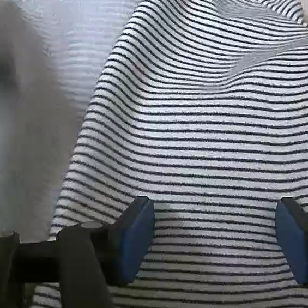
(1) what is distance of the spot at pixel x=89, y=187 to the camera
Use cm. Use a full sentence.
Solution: The distance from the camera to the spot at pixel x=89, y=187 comes out to 15.0 cm.
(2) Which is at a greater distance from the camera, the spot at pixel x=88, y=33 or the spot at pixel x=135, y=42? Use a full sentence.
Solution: Between the spot at pixel x=135, y=42 and the spot at pixel x=88, y=33, the one that lies farther from the camera is the spot at pixel x=88, y=33.
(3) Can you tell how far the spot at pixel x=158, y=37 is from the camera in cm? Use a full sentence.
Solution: In this image, the depth of the spot at pixel x=158, y=37 is roughly 17.5 cm.
